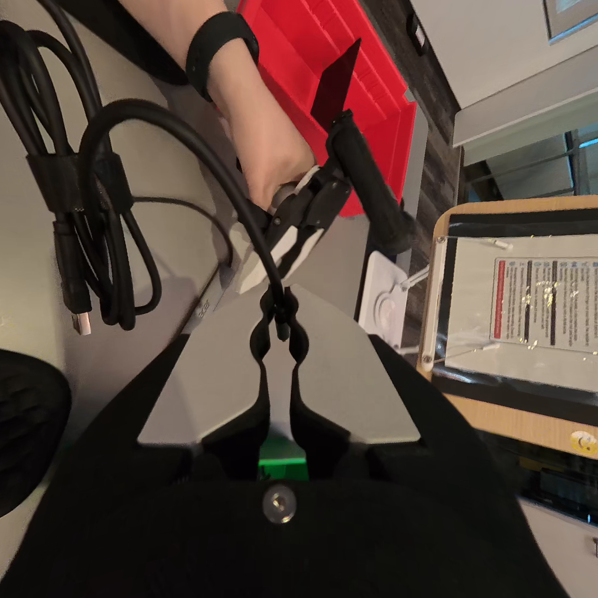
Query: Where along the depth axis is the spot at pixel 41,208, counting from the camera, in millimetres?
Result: 235 millimetres.
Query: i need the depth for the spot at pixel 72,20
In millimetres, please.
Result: 262 millimetres.
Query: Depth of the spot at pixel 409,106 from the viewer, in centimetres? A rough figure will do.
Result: 51 centimetres.
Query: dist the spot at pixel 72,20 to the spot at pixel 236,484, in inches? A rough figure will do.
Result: 16 inches.
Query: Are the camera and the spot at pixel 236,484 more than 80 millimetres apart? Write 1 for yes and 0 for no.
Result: 0
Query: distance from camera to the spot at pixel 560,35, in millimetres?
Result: 2446 millimetres.
